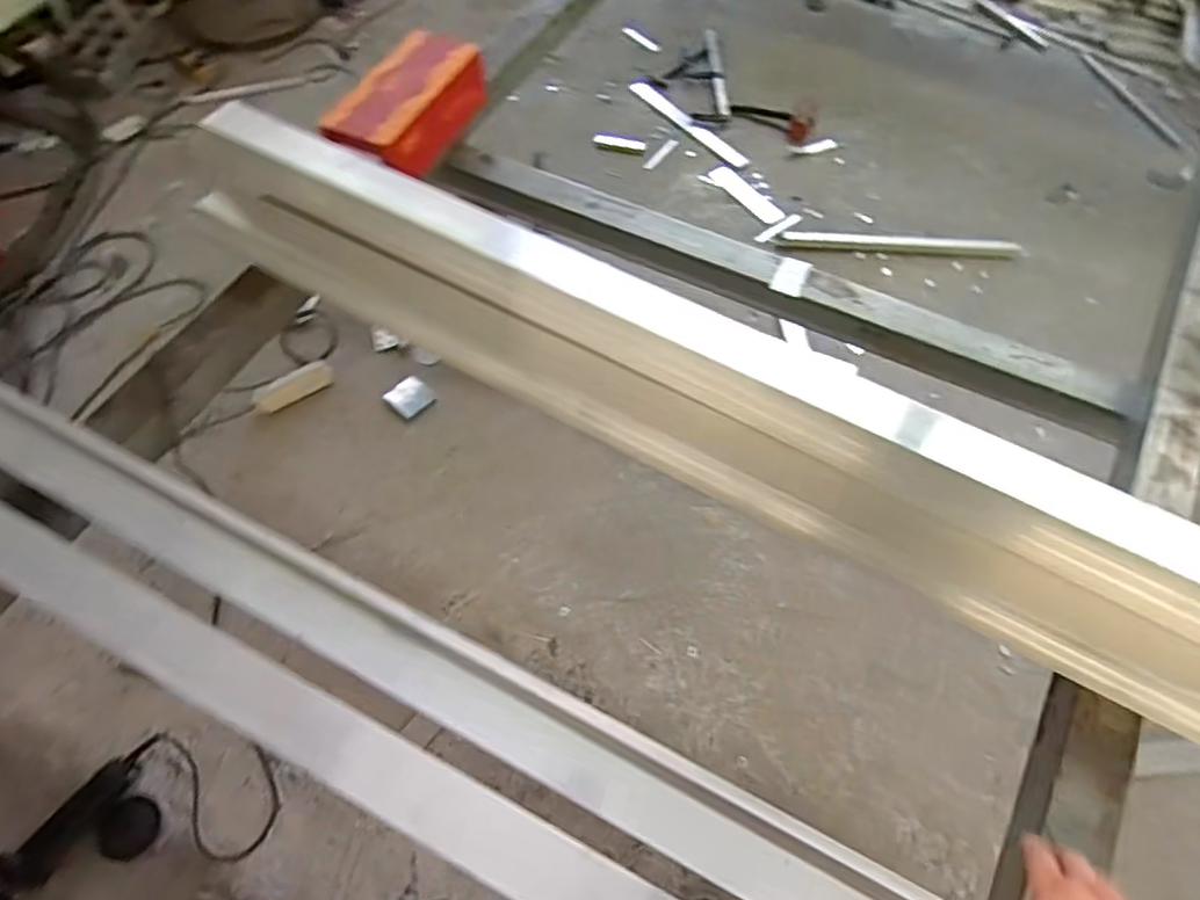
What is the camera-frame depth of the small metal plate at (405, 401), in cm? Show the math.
Edges: (393, 411), (427, 384)
Real size across the view ≈ 10.1 cm
Apparent size = √((427 - 393)² + (411 - 384)²) = 43 px
Focal length ≈ 680 px
Depth = focal length · real size / apparent size = 680 · 10.1 / 43 = 159.7 cm
